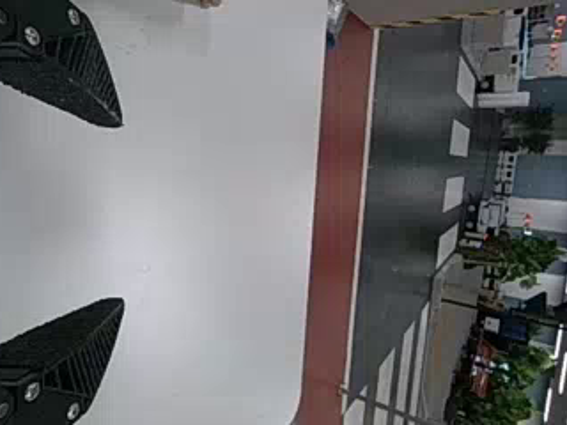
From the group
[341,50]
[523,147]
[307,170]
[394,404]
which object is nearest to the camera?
[307,170]

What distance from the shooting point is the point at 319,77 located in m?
0.53

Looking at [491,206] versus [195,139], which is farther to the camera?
[491,206]

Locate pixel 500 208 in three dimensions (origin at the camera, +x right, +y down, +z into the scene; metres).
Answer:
(4.583, -0.095, 8.261)

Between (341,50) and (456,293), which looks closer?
(341,50)

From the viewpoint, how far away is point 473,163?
334.79 inches

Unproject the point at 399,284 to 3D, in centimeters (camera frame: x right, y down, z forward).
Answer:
(129.0, 80.1, 434.0)

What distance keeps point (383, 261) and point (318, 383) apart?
141.8 centimetres

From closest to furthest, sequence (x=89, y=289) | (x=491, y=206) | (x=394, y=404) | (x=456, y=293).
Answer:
(x=89, y=289) → (x=394, y=404) → (x=456, y=293) → (x=491, y=206)

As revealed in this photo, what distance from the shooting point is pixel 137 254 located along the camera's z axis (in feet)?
1.01

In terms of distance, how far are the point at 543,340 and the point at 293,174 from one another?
38.696 ft

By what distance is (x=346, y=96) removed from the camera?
254.6 centimetres

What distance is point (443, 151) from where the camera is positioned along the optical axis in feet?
18.08

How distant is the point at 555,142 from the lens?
11061 millimetres

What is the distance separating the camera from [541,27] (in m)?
9.81

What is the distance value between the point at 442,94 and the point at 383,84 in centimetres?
228.3

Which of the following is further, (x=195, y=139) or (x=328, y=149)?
(x=328, y=149)

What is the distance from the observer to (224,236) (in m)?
0.40

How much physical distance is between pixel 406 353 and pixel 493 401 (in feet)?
18.41

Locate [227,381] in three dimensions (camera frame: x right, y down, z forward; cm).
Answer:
(-6.4, 19.4, 43.8)

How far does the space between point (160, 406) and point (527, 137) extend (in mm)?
13242

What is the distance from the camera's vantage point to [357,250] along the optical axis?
3.04m

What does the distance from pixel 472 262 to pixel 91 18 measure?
853.3 centimetres
